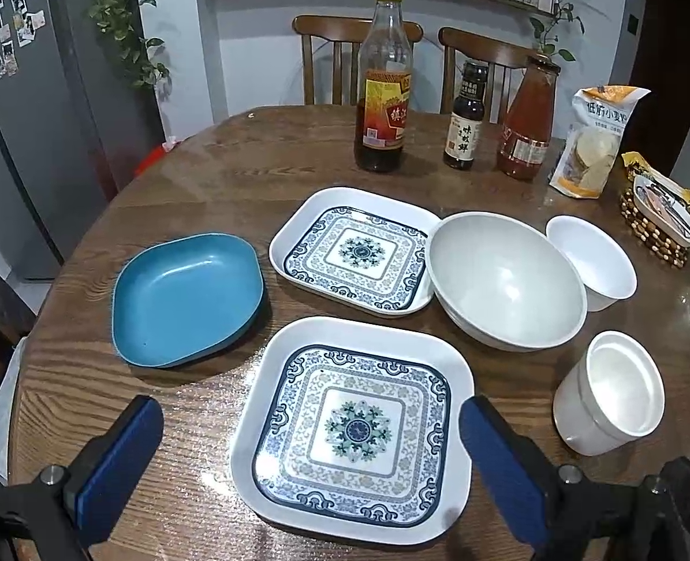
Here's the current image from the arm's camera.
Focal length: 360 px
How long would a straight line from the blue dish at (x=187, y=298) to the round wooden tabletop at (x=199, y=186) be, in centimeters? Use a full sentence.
The round wooden tabletop at (x=199, y=186) lies at a distance from the blue dish at (x=187, y=298) of about 19.7 cm.

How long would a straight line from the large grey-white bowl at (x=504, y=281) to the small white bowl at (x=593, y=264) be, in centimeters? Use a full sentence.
The small white bowl at (x=593, y=264) lies at a distance from the large grey-white bowl at (x=504, y=281) of about 14.1 cm.

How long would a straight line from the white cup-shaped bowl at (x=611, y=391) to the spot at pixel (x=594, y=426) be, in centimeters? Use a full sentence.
The spot at pixel (x=594, y=426) lies at a distance from the white cup-shaped bowl at (x=611, y=391) of about 7.3 cm.

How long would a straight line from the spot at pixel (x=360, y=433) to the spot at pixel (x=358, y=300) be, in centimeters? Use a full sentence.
The spot at pixel (x=358, y=300) lies at a distance from the spot at pixel (x=360, y=433) of about 10.6 cm.

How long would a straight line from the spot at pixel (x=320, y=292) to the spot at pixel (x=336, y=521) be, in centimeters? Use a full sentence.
The spot at pixel (x=336, y=521) lies at a distance from the spot at pixel (x=320, y=292) of about 17.7 cm.

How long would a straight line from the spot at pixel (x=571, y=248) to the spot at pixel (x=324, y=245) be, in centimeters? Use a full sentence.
The spot at pixel (x=324, y=245) lies at a distance from the spot at pixel (x=571, y=248) of about 27.6 cm.

